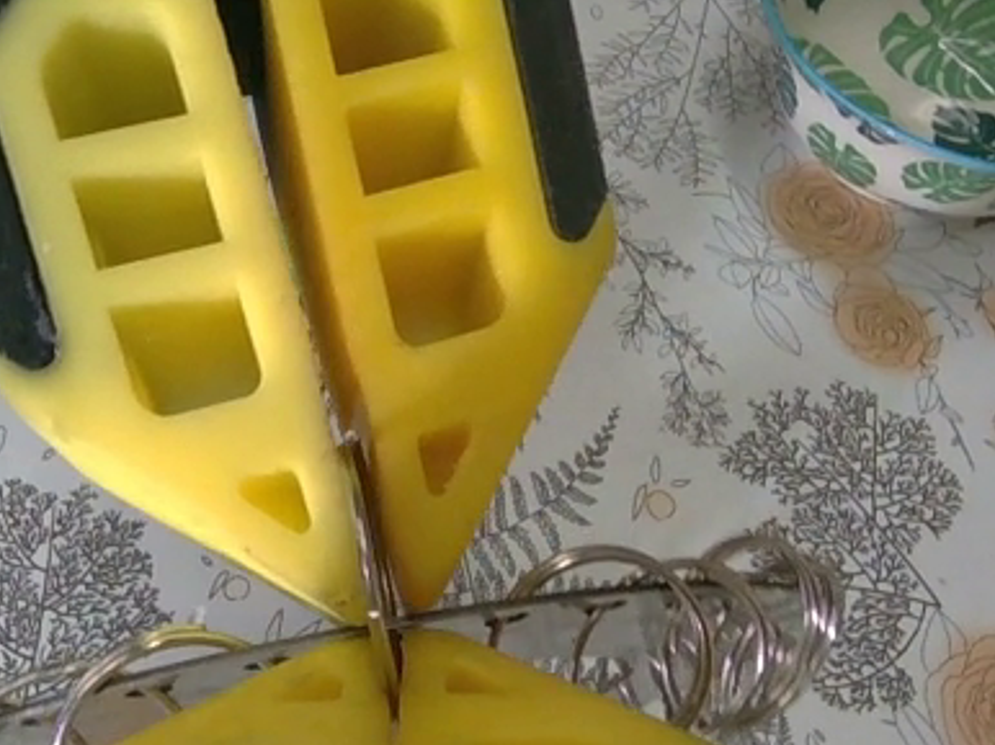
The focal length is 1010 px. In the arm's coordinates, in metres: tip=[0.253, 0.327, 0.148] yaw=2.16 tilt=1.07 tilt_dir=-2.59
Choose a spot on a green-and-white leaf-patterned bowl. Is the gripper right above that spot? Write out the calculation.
Green-and-white leaf-patterned bowl: pixel (991, 176)
Spot straight below the gripper: (391, 684)
Error right in the picture ≈ 0.158 m
Error up in the picture ≈ 0.142 m
Picture right, in the arm's axes = (cos(yaw), sin(yaw)) = (cos(2.16), sin(2.16)) = (-0.556, 0.831)
Picture up, in the arm's axes = (-sin(yaw), cos(yaw)) = (-0.831, -0.556)
Move = error right * picture right + error up * picture up = 0.158 * (-0.556, 0.831) + 0.142 * (-0.831, -0.556) = (-0.206, 0.052) m
Goal = tip + move = (0.253, 0.327) + (-0.206, 0.052) = (0.047, 0.379) m
Length of the move = sqrt((-0.206)^2 + 0.052^2) = 0.212 m
Lined up (within 0.02 m)? 0.212 >= 0.02, so no
